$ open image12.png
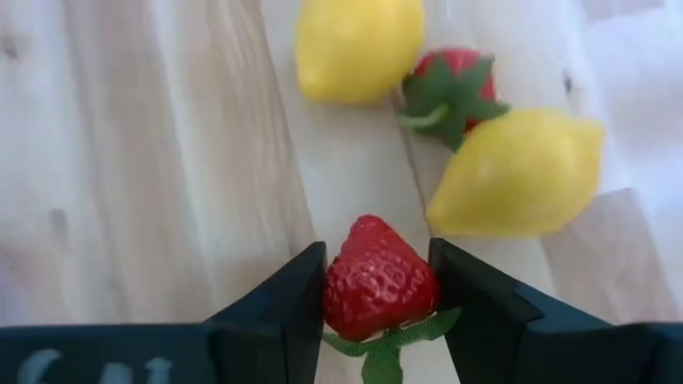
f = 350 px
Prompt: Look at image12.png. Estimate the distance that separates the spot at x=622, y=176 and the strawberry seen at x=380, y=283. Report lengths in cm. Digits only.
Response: 12.8

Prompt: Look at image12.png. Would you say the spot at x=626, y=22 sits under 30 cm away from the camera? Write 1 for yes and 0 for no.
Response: 1

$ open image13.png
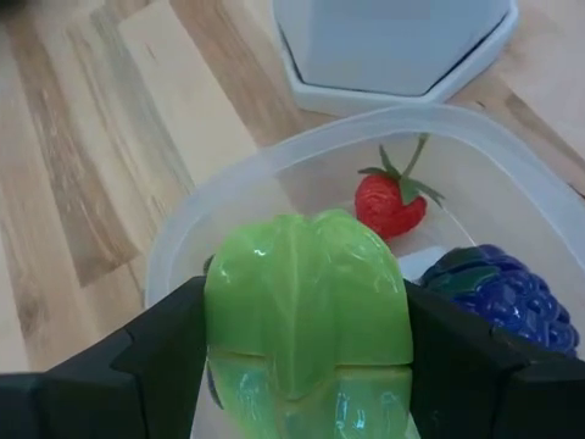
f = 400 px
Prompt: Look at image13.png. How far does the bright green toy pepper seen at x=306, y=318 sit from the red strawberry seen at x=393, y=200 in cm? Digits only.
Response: 10.8

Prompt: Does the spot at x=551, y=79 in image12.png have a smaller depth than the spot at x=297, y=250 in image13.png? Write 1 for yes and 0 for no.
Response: 0

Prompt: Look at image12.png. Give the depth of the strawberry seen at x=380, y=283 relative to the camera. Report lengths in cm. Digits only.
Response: 8.3

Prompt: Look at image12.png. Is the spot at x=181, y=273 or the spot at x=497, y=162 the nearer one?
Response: spot at x=497, y=162

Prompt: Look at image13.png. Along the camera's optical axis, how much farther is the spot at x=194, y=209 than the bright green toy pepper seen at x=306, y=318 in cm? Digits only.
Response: 9.8

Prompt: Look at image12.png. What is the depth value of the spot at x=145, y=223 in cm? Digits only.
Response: 13.2

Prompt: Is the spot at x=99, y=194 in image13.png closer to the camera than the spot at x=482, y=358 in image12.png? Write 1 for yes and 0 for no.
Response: 0

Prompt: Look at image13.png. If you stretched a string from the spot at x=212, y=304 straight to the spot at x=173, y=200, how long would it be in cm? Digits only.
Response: 15.7

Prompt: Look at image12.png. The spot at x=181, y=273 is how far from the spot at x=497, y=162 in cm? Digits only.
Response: 11.8

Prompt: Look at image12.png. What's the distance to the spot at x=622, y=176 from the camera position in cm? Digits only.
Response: 14.4

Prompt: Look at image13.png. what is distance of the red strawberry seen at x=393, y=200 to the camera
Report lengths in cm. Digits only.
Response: 17.6

